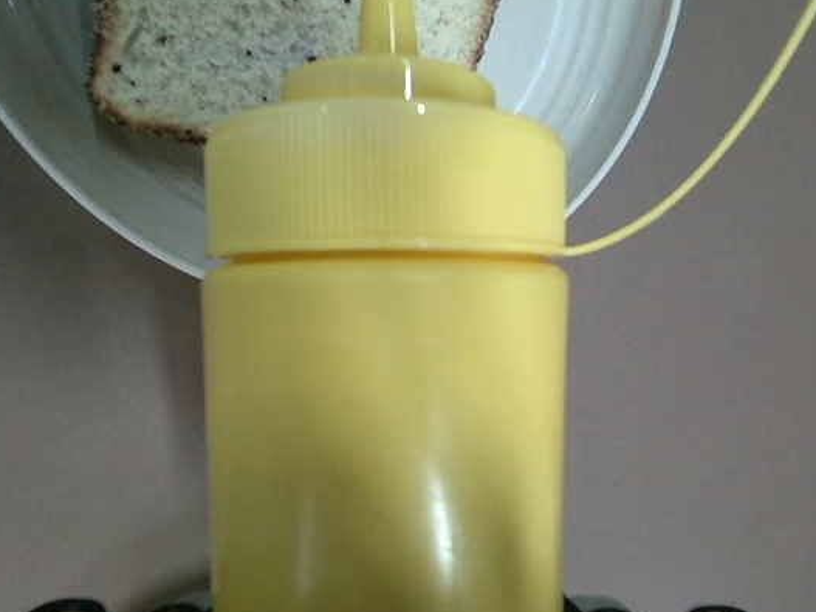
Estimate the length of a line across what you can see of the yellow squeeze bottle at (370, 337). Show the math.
Physical span ≈ 5.4 cm
Opposite edges: (205, 337), (564, 337)
Span in the image = 564 − 205 = 359 px
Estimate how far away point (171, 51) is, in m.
0.16
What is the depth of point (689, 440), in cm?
29.7
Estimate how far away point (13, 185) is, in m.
0.18
